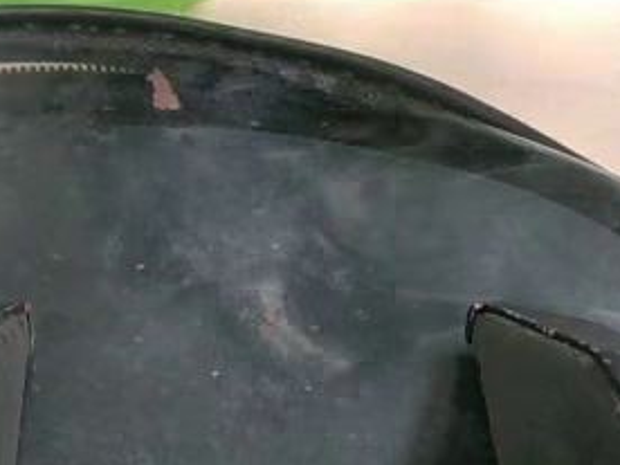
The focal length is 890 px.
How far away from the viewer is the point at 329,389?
0.356ft

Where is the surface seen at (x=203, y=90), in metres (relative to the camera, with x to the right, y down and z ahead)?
(-0.017, -0.022, 0.137)

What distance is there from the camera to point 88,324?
11.2 cm

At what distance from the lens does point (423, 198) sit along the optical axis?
0.127m

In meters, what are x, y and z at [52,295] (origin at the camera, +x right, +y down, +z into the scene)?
(-0.034, 0.008, 0.114)

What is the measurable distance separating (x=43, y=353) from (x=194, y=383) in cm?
2.0

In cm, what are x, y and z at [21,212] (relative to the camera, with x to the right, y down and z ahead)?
(-4.1, -0.3, 12.2)

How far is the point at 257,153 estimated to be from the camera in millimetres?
131

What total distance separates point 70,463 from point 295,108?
63mm

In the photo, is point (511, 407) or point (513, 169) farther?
point (513, 169)

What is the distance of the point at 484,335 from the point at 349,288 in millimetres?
19

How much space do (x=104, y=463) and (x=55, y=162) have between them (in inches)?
1.91

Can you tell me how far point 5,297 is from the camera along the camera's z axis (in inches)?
4.46

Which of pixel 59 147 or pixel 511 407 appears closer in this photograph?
pixel 511 407

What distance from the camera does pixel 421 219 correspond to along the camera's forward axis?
0.409ft

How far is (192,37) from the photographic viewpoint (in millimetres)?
138

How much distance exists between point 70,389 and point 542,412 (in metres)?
0.054

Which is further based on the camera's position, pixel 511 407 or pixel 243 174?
pixel 243 174

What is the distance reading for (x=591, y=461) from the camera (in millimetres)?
79

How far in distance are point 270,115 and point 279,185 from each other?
13 mm

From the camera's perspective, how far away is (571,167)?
0.129m
